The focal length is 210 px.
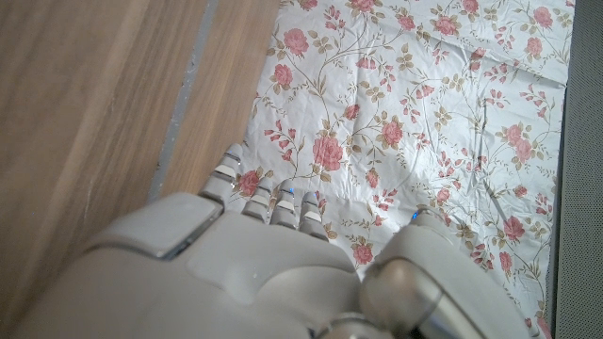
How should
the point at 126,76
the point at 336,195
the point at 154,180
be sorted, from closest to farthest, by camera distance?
the point at 126,76 < the point at 154,180 < the point at 336,195

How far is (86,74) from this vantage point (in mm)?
121

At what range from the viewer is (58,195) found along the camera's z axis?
12.1 centimetres

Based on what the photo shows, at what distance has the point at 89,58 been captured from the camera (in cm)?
12.2

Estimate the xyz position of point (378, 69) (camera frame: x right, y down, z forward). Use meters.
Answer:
(0.193, -0.265, 0.560)

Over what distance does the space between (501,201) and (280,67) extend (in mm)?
668

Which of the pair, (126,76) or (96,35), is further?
(126,76)

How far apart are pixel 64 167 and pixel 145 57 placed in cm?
9.0

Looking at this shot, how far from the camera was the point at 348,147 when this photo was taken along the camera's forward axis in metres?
0.54

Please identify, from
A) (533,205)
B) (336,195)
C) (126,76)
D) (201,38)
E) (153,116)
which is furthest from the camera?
(533,205)

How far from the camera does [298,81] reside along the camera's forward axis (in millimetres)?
528

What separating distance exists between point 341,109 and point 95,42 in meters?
0.48

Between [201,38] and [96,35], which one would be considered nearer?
[96,35]

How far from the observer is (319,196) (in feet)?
1.68

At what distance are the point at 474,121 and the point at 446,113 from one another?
8.4cm

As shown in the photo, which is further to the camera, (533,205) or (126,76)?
(533,205)

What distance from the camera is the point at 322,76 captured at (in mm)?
538

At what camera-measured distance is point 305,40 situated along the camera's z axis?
21.05 inches

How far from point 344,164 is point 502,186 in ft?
1.44

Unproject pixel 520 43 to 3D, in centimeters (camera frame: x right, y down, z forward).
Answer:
(61.6, -35.3, 60.3)

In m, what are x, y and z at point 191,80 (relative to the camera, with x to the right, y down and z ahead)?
(-0.124, -0.097, 0.228)

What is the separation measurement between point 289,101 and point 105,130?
1.372 ft

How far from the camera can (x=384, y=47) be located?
562mm
